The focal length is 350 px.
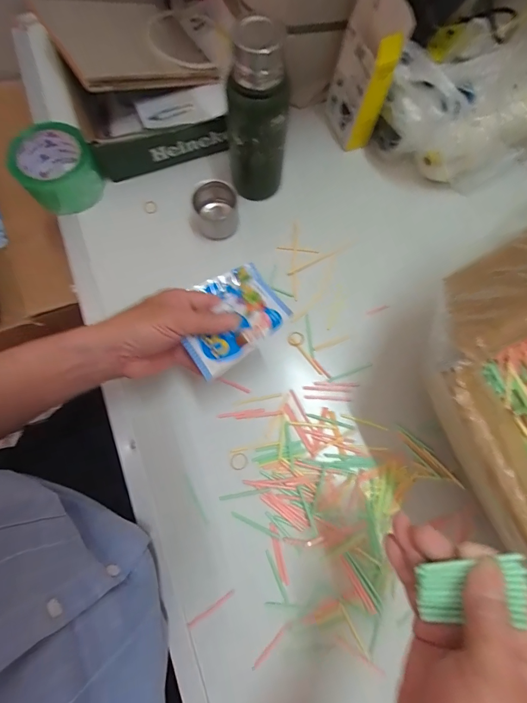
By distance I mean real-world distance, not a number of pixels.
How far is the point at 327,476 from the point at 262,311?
0.222 metres

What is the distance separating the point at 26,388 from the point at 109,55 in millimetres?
651

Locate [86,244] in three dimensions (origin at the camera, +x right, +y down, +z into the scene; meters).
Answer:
(-0.289, -0.175, 0.566)

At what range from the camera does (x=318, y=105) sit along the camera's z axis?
561 mm

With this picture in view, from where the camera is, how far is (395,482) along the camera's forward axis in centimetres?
42.1

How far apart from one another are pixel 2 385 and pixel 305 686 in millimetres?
439

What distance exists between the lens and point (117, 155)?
0.476m

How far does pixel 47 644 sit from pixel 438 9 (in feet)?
2.283

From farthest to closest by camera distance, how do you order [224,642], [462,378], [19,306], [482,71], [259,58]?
[19,306] > [482,71] > [224,642] > [259,58] > [462,378]

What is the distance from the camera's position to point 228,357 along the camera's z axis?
334mm

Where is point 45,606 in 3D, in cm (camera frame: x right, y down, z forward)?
(-14.2, 16.6, 22.6)

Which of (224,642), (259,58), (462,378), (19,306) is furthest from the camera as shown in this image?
(19,306)

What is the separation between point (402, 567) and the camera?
0.248 m

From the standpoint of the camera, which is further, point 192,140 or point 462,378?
point 192,140

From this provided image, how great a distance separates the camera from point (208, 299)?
1.192 ft

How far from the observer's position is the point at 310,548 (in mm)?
401

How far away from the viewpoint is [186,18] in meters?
0.586

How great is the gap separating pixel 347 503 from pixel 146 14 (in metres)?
0.772

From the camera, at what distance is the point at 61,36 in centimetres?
58.4

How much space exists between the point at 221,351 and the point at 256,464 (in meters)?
0.166

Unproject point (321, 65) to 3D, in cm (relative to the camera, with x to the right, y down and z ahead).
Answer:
(8.5, -42.1, 51.1)

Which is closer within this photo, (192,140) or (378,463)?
(378,463)

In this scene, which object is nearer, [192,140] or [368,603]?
[368,603]
